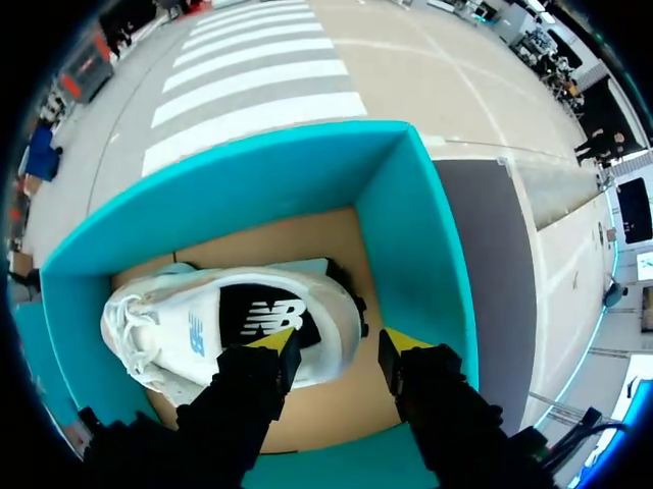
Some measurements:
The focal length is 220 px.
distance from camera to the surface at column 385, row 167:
13 centimetres
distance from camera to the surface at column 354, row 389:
21 centimetres
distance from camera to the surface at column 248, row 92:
23 centimetres
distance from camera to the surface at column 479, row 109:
30 centimetres
